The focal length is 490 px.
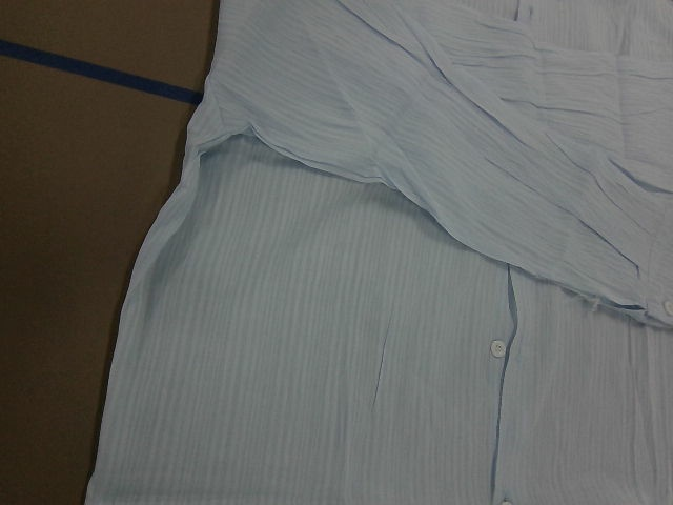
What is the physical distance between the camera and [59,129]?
301 mm

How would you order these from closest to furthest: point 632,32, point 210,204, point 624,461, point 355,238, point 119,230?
point 119,230 < point 210,204 < point 355,238 < point 624,461 < point 632,32

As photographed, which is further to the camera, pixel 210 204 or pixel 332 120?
pixel 332 120

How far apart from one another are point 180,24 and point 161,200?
0.128 metres

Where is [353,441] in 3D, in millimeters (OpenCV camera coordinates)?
(11, 120, 315)

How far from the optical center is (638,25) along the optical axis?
48.1 centimetres

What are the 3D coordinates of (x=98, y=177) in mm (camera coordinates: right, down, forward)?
(-148, -48, 303)

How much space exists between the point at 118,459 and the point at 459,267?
0.834 ft

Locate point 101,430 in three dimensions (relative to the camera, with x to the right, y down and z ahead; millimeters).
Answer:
(-131, 98, 272)

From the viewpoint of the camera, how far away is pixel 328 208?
1.126ft

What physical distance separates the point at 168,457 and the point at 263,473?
57mm

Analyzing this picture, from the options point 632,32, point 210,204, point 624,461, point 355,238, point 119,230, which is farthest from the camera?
point 632,32

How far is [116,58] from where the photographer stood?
1.052ft

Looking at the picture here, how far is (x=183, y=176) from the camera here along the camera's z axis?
30.9cm

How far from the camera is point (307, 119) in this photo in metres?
0.349

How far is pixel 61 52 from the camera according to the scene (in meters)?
0.311

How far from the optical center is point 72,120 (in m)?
0.304

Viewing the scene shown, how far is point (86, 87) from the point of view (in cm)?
31.1

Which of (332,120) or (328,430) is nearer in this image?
(328,430)

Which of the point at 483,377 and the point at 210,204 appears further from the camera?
the point at 483,377

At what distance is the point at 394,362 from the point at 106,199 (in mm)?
214

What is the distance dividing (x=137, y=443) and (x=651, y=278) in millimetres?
413

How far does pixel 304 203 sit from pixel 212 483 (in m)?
0.184
